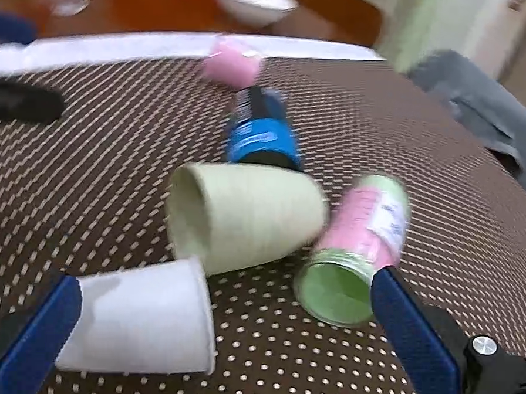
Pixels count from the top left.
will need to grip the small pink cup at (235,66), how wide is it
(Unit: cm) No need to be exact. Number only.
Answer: 7
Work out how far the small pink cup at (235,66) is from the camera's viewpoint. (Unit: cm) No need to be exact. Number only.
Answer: 45
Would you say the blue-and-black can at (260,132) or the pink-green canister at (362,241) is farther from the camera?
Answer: blue-and-black can
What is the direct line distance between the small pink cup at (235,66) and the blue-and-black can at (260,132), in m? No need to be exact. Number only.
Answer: 0.17
